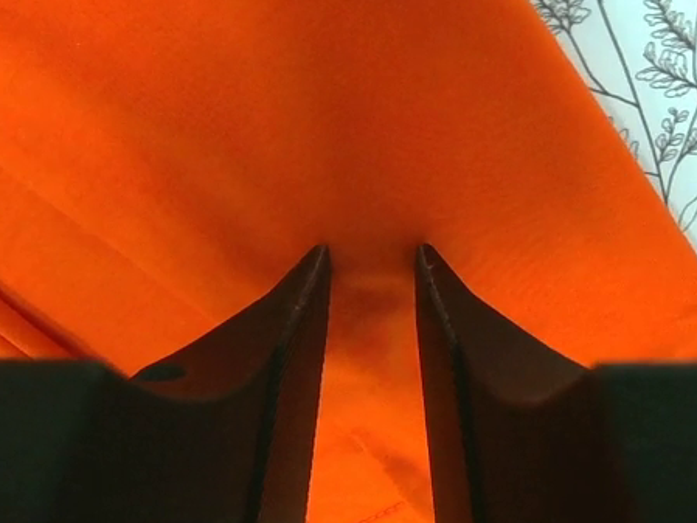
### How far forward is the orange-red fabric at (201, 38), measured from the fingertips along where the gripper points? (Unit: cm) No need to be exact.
~2 centimeters

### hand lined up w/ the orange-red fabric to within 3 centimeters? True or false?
False

